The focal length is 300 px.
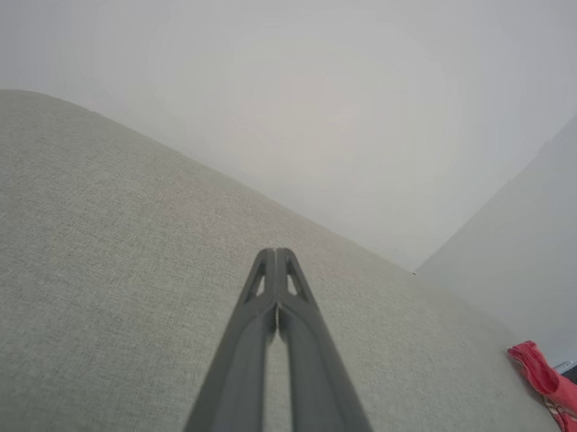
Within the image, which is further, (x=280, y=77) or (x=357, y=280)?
(x=280, y=77)

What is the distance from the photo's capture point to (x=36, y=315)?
17.3 cm

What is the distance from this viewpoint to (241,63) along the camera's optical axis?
0.544 m

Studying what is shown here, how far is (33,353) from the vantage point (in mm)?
159

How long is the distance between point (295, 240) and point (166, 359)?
0.679ft

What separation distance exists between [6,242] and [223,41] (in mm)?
479

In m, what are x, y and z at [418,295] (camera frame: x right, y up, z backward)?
(0.178, -0.110, -0.414)

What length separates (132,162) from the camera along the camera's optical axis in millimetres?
346

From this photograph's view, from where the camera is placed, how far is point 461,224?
0.757m

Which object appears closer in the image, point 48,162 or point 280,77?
point 48,162

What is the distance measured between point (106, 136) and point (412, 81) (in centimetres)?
55.0

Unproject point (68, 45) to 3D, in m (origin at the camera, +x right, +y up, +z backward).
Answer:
(-0.398, 0.309, -0.495)

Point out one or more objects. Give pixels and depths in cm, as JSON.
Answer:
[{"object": "garment", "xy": [556, 383], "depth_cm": 39.6}]

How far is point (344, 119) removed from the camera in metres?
0.615

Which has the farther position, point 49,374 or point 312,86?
point 312,86

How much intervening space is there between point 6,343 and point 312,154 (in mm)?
576

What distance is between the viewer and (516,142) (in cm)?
65.4

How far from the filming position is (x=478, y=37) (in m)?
0.526
